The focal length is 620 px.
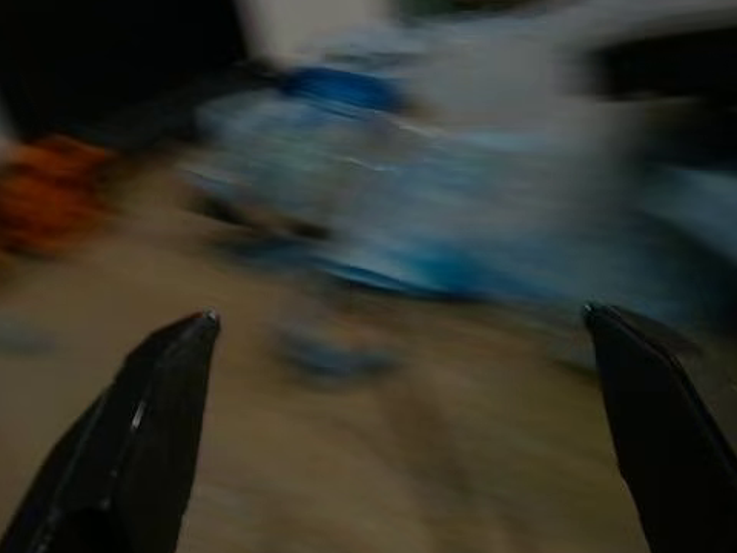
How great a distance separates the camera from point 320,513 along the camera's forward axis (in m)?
0.184

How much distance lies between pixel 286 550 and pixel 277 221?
22.7 cm

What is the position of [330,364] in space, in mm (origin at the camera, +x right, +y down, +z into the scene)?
(-15, 34, 247)

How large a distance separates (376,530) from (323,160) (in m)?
0.230

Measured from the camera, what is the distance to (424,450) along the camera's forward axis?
202mm

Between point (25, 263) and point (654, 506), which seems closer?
point (654, 506)

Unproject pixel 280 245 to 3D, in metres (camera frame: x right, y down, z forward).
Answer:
(-0.050, -0.018, 0.349)

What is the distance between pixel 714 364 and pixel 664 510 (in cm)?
2.0

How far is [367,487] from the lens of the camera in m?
0.191

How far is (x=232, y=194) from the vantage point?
0.413 meters

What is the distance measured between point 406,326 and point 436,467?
77mm

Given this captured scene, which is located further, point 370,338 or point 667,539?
point 370,338

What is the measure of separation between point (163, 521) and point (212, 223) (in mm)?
328

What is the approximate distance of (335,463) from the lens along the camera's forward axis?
202 mm

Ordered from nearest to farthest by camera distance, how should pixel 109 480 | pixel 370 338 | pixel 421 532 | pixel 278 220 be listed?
pixel 109 480 < pixel 421 532 < pixel 370 338 < pixel 278 220

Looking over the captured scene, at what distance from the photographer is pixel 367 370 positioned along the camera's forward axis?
24.1 cm

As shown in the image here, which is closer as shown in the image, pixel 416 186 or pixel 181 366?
pixel 181 366

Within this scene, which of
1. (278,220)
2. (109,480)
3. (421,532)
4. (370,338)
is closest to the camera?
(109,480)

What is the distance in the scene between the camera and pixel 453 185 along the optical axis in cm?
32.8

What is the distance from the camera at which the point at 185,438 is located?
9.0 centimetres

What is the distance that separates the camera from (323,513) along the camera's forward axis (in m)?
0.184

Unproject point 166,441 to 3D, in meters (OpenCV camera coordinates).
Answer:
(-0.026, 0.021, 0.082)

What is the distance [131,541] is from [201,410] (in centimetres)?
2.9
